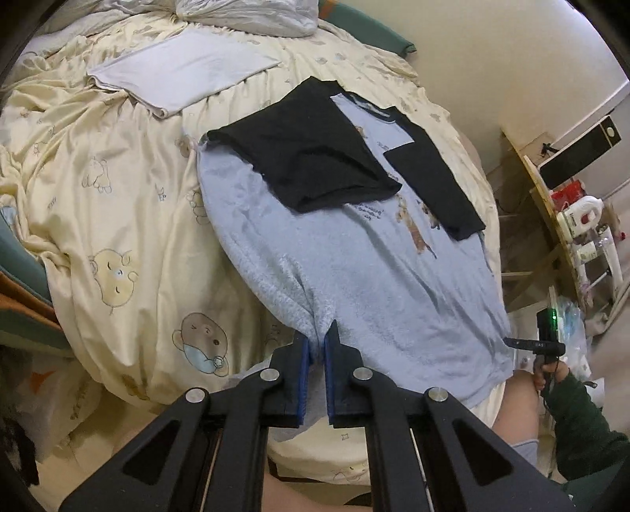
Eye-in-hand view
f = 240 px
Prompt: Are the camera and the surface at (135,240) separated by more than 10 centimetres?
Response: yep

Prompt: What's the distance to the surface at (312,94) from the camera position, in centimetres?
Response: 44.8 centimetres

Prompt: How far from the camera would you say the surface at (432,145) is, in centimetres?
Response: 60.4 centimetres

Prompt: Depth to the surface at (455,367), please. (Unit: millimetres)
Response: 368 millimetres

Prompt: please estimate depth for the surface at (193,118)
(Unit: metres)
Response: 0.315 metres

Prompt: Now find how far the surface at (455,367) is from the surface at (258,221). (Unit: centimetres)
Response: 42.0 centimetres

